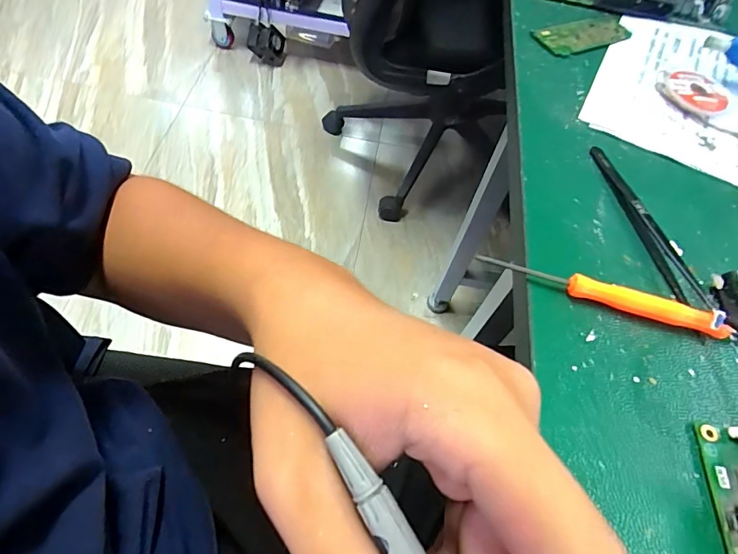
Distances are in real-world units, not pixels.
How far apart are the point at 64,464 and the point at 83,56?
201.3 cm

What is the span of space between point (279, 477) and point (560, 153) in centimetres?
26.1

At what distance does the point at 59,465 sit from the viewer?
0.249 meters

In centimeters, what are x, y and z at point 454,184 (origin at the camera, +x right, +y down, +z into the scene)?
(27.5, -29.9, 147.0)

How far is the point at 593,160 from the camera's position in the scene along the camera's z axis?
292mm

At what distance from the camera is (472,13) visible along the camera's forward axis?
0.819 metres

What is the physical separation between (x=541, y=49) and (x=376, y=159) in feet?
3.629

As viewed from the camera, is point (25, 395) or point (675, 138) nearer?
point (25, 395)

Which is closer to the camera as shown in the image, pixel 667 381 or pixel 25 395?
pixel 667 381

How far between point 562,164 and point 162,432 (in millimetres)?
337

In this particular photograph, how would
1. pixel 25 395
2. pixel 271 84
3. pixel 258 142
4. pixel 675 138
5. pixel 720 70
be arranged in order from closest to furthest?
pixel 25 395 → pixel 675 138 → pixel 720 70 → pixel 258 142 → pixel 271 84

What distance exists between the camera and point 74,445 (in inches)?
10.30

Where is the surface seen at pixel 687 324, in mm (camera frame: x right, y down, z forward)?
(156, 23, 222)

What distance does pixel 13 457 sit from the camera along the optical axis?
0.743 feet

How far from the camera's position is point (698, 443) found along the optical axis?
196mm

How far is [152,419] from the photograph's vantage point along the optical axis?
0.344 meters

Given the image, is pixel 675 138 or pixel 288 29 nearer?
pixel 675 138

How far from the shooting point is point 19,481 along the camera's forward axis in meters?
0.226

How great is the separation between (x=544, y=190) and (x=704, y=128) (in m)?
0.159

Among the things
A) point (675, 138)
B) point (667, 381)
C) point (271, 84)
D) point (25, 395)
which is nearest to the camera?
point (667, 381)

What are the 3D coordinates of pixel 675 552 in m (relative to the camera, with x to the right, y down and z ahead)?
(0.117, 0.105, 0.173)

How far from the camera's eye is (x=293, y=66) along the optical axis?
1563 mm

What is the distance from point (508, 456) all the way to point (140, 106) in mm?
1709
